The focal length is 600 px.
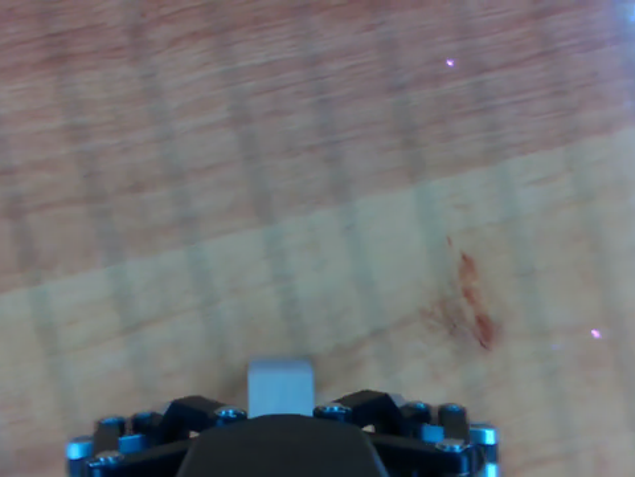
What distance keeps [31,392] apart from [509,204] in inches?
10.27

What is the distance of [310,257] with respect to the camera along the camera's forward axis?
30.5 centimetres

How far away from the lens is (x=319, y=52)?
0.305 meters

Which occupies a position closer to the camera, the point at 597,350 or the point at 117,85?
the point at 117,85

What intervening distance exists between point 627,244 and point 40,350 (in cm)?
30.5

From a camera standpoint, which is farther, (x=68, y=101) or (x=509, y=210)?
(x=509, y=210)

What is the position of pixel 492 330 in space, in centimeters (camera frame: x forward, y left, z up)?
(31.3, -9.0, -4.7)

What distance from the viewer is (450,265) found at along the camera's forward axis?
1.021 ft

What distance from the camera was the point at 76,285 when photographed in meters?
0.294

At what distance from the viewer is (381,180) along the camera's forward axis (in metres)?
0.308

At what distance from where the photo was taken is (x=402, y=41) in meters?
0.309

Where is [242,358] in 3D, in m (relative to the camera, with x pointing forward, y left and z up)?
(0.302, 0.038, -0.061)

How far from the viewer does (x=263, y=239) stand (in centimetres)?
30.3

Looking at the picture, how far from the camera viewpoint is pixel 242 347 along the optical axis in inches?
11.88

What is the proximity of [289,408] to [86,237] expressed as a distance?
0.131 m

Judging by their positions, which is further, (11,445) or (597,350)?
(597,350)

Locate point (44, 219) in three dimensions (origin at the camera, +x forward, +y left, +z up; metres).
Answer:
(0.293, 0.137, 0.010)

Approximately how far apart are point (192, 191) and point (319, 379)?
116 millimetres

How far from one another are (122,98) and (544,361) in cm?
25.3

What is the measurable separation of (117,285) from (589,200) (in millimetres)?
245

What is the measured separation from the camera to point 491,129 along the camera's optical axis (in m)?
0.313
